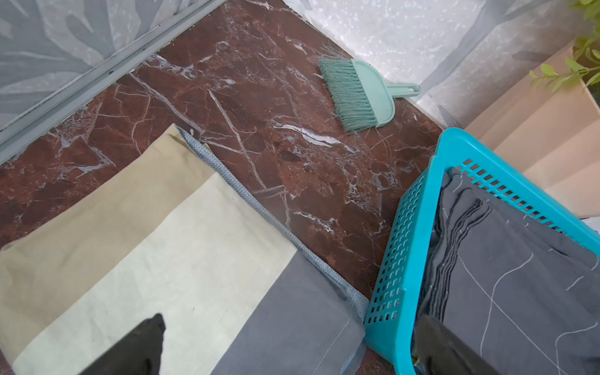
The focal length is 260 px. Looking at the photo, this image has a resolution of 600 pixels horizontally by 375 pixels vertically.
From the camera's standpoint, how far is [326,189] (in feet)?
1.097

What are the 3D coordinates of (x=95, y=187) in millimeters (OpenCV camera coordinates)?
(-197, 0, 238)

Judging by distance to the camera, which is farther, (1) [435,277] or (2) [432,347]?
(1) [435,277]

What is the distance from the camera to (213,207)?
258mm

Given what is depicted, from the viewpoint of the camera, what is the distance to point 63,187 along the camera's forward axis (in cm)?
22.8

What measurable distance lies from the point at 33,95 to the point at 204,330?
310mm

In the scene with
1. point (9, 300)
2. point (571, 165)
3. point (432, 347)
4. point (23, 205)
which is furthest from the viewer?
point (571, 165)

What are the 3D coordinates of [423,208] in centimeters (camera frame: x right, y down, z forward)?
(11.1, 1.8, 24.0)

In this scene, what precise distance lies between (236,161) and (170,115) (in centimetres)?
9.0

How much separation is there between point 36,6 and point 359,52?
0.443 m

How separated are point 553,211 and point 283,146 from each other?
1.074 feet

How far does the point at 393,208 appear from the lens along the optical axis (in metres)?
0.365

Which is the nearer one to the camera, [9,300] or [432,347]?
[432,347]

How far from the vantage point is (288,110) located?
35.7 centimetres

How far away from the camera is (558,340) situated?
1.029 feet

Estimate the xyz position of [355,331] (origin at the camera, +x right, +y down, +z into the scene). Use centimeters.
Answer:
(5.3, 13.2, 25.5)

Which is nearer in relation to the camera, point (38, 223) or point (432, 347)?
point (432, 347)

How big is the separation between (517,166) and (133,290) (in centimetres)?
43.3

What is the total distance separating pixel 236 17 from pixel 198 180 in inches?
10.36

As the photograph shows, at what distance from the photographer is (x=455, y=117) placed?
0.490 m

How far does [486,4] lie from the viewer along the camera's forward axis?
14.31 inches

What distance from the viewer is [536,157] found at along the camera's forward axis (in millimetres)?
304

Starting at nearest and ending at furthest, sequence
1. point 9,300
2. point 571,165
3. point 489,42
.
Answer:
point 9,300 < point 571,165 < point 489,42
